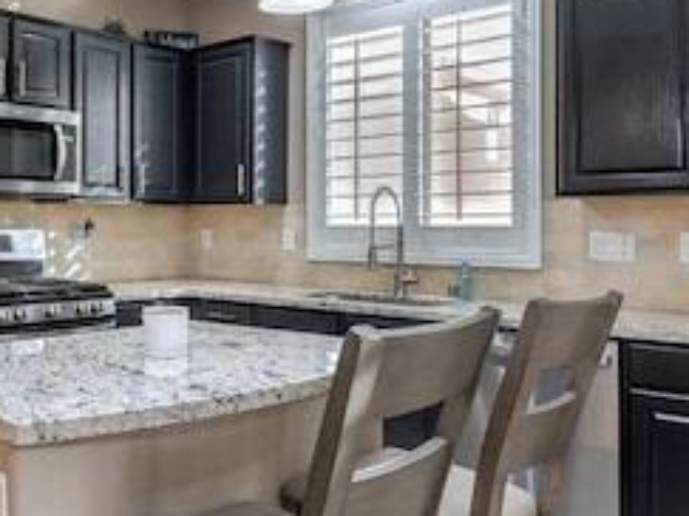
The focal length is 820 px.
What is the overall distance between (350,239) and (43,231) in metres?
1.74

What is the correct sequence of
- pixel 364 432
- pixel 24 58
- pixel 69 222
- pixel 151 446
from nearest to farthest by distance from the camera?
pixel 364 432 < pixel 151 446 < pixel 24 58 < pixel 69 222

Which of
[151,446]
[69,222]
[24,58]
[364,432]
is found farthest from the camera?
[69,222]

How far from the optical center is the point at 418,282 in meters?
4.58

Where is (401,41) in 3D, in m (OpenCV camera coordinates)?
(0.26, -1.16, 4.57)

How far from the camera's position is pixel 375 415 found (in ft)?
4.26

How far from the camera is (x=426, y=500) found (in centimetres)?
155

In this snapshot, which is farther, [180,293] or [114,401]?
[180,293]

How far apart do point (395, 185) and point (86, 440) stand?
129 inches

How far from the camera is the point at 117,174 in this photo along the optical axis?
457 cm

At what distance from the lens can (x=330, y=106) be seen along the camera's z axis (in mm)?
4834

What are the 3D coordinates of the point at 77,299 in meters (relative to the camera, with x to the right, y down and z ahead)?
(-1.30, 0.21, 3.87)

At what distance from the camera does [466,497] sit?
6.86 ft

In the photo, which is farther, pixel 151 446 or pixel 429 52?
pixel 429 52

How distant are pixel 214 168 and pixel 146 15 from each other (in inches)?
47.3

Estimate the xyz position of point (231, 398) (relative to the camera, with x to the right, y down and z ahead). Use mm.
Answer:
(-218, 261, 1543)

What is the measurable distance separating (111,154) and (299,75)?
1228 millimetres

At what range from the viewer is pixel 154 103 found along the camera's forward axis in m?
4.81

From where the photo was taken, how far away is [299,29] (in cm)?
499

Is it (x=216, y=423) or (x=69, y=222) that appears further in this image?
(x=69, y=222)

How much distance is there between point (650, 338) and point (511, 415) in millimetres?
1748

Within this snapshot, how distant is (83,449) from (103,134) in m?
3.23

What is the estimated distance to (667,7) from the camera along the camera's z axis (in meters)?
3.56
